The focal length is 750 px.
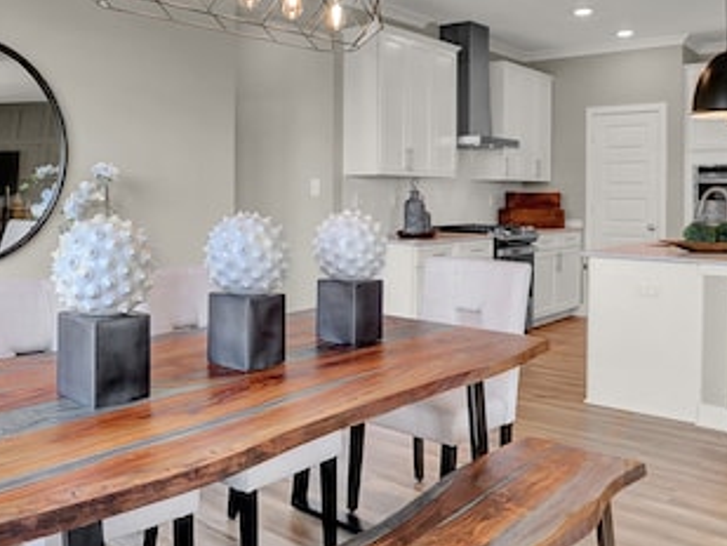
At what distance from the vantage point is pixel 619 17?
6.45 m

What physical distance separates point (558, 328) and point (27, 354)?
583cm

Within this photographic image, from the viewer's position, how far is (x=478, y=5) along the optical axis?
19.5 ft

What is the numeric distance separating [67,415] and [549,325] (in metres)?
6.32

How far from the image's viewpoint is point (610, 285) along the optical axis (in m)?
4.52

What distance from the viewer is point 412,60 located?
5.79 meters

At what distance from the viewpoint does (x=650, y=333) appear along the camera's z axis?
4.45 meters

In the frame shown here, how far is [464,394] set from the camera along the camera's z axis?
2691 millimetres

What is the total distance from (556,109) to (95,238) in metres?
7.12

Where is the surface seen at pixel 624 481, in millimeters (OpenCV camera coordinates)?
(690, 557, 2306)

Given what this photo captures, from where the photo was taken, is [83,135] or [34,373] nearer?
[34,373]

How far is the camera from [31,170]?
11.3ft

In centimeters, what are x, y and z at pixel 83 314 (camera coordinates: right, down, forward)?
(-58, 9, 151)

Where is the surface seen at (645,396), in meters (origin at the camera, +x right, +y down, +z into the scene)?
(1.47, 0.64, 4.51)

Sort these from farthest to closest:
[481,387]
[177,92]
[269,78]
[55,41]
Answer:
1. [269,78]
2. [177,92]
3. [55,41]
4. [481,387]

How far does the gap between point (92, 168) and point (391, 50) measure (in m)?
2.67

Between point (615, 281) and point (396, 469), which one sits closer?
point (396, 469)

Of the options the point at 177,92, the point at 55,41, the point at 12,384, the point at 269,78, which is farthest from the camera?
the point at 269,78

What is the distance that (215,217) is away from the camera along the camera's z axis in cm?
436

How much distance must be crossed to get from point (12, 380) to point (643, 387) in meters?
3.66

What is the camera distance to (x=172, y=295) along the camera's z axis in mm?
2579

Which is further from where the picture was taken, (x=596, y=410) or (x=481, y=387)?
(x=596, y=410)

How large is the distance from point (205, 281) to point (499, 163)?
5.13 metres
